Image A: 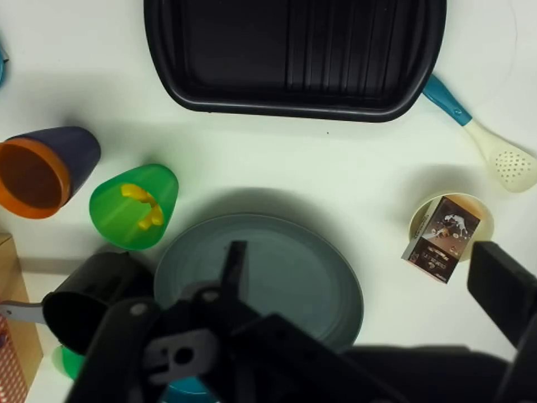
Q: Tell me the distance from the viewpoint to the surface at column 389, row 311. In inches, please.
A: 20.2 in
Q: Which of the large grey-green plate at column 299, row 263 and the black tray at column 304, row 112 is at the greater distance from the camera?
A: The large grey-green plate
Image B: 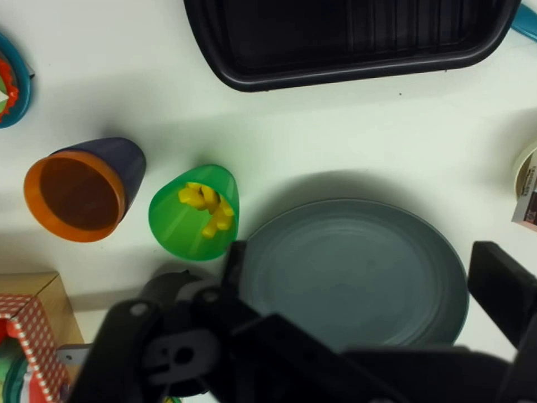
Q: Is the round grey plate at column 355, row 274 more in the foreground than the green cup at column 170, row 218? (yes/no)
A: No
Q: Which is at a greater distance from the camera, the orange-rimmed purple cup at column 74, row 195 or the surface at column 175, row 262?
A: The surface at column 175, row 262
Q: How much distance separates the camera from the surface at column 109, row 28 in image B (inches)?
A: 14.4 in
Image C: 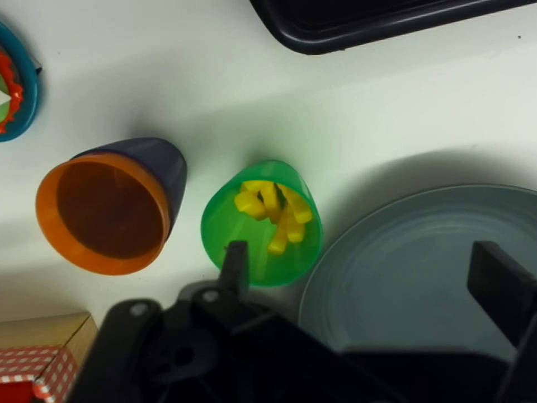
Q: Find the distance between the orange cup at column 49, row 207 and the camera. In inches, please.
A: 10.0 in
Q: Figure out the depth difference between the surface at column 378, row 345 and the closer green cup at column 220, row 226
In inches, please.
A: 3.7 in
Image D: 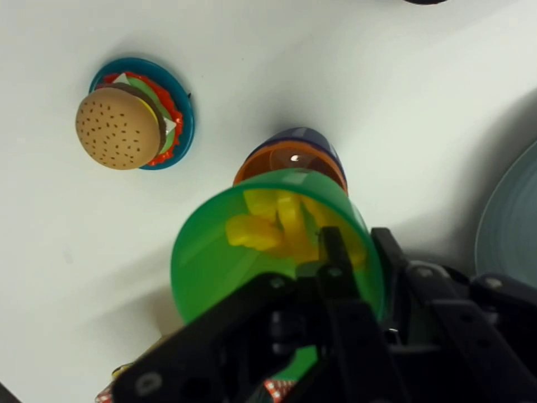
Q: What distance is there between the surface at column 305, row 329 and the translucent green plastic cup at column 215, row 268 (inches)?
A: 3.0 in
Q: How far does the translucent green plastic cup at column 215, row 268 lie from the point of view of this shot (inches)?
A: 7.4 in
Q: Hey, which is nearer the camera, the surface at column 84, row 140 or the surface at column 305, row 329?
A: The surface at column 305, row 329
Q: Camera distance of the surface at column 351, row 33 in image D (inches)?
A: 12.2 in
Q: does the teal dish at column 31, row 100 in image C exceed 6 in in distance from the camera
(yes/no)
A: Yes
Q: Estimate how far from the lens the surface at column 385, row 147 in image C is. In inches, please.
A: 12.1 in
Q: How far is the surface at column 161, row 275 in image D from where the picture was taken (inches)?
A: 17.6 in
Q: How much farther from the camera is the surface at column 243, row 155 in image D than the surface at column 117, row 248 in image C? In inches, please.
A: 3.5 in
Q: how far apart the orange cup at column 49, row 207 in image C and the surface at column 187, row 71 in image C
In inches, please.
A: 5.2 in
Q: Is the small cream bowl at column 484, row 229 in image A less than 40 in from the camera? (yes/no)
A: Yes
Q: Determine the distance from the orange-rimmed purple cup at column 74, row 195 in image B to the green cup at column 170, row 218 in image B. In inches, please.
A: 3.5 in
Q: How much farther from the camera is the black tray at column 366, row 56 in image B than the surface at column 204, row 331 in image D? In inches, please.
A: 9.7 in
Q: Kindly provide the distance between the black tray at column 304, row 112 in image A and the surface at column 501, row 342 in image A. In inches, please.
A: 15.3 in
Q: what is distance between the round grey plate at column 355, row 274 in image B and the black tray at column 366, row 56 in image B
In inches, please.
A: 8.9 in
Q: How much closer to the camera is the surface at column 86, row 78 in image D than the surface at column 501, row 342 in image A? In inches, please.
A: 5.8 in
